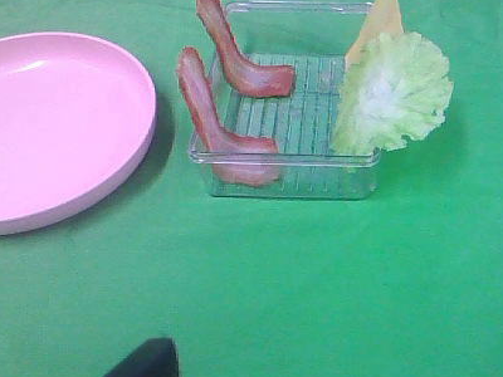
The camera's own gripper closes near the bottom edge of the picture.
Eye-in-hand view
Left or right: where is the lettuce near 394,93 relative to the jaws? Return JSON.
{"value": "right"}

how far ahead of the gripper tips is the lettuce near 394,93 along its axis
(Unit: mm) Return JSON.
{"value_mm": 344}

